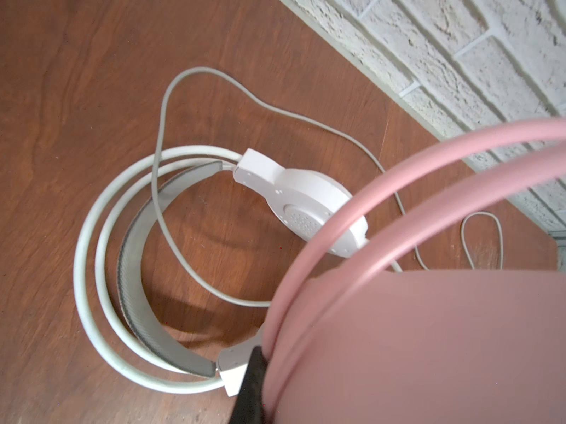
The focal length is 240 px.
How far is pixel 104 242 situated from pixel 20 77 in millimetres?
135

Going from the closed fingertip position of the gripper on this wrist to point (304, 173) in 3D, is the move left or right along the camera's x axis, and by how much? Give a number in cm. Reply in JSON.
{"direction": "right", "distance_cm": 2.2}

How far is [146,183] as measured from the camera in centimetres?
21.1

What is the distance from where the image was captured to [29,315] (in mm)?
163

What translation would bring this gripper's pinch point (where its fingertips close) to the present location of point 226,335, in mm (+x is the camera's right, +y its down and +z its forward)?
(-50, 58, 134)

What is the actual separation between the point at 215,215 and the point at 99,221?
0.10 metres

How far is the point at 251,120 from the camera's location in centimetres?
26.8

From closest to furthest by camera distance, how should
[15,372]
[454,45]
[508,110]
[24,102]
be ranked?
1. [15,372]
2. [24,102]
3. [454,45]
4. [508,110]

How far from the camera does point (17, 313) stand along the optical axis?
0.16 metres

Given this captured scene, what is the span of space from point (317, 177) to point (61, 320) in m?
0.22

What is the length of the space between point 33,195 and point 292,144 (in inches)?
9.49

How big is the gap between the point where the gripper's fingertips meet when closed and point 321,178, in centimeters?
12.8

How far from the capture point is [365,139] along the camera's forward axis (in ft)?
1.15

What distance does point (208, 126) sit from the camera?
0.24m

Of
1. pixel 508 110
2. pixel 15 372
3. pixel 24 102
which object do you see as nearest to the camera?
pixel 15 372

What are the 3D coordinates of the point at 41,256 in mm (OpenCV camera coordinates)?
(-184, 32, 171)

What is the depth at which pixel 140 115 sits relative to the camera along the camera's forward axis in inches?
8.51

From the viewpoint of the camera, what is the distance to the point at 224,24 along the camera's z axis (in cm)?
26.8

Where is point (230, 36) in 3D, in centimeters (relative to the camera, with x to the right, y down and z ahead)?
(-6.0, -18.2, 26.9)

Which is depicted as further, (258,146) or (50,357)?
(258,146)

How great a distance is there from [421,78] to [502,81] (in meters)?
0.10

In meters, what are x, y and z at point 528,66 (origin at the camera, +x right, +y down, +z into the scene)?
(0.324, -0.180, 0.340)

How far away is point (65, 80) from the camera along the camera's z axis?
7.60 inches

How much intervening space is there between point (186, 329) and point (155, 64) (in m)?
0.24

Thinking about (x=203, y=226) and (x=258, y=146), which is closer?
(x=203, y=226)

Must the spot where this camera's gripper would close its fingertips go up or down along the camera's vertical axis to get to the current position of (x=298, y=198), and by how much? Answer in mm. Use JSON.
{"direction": "up", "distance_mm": 64}
